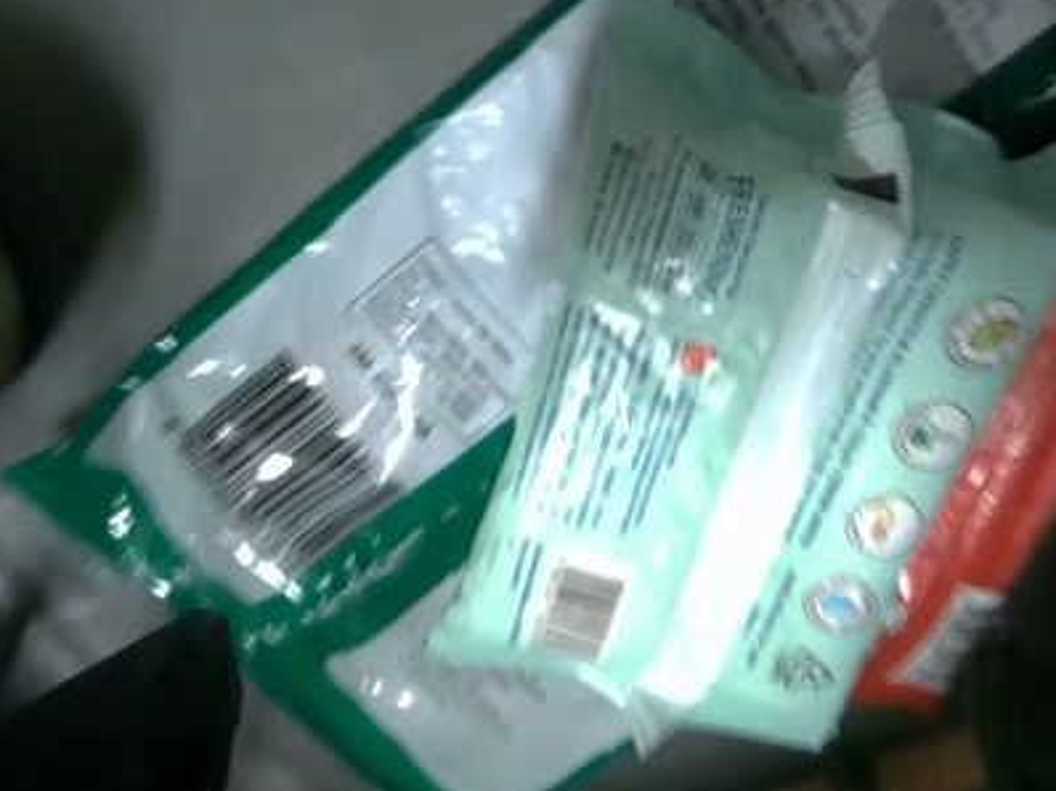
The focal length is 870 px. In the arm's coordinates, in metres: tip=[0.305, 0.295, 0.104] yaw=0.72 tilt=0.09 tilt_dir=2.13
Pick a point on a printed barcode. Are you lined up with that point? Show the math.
Printed barcode: pixel (274, 455)
Going straight down, the gripper lands at: (584, 443)
Offset right in the picture ~ -0.060 m
Offset up in the picture ~ -0.014 m
Picture right, in the arm's axes = (cos(yaw), sin(yaw)) = (cos(0.72), sin(0.72)) = (0.752, 0.659)
Picture up, in the arm's axes = (-sin(yaw), cos(yaw)) = (-0.659, 0.752)
Move = offset right * picture right + offset up * picture up = -0.060 * (0.752, 0.659) + (-0.014) * (-0.659, 0.752) = (-0.036, -0.050) m
Goal = tip + move = (0.305, 0.295) + (-0.036, -0.050) = (0.269, 0.245) m
Distance to move = sqrt((-0.036)**2 + (-0.050)**2) = 0.062 m
Lined up (within 0.02 m)? 0.062 >= 0.02, so no
